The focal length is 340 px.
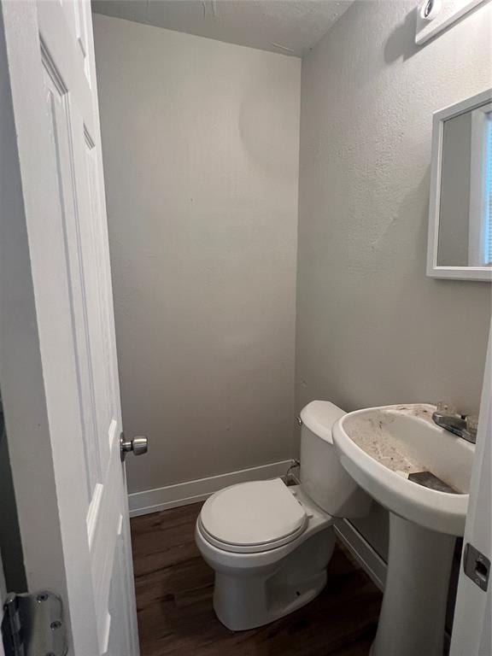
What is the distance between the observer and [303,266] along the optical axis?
1.89m

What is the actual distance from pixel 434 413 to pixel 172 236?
138 centimetres

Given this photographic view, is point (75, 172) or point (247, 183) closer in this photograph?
point (75, 172)

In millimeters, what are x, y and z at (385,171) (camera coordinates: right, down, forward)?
(531, -595, 1273)

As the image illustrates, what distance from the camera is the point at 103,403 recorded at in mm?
681

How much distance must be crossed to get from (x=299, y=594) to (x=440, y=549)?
72 cm

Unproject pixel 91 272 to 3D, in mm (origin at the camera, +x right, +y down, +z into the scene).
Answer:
(-285, -103, 620)

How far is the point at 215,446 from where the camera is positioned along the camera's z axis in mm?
1980

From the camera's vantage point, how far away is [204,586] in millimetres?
1451

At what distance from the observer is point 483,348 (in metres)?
0.97

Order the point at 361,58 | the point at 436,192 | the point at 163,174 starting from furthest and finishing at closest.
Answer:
the point at 163,174 → the point at 361,58 → the point at 436,192

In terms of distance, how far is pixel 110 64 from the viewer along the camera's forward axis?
1486 mm

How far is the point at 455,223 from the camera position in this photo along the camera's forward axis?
102 centimetres

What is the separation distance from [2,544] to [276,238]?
1776mm

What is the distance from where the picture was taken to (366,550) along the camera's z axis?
1.51m

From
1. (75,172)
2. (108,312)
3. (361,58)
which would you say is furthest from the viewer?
(361,58)

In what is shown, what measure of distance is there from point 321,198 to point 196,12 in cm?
95

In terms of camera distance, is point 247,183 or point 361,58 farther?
point 247,183

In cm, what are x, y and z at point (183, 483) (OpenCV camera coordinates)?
(-36, 90, 195)

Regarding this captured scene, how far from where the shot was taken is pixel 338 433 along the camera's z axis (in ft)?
3.26

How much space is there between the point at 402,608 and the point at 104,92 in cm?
224

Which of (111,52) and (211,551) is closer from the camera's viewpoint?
(211,551)

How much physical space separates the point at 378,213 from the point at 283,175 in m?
0.73
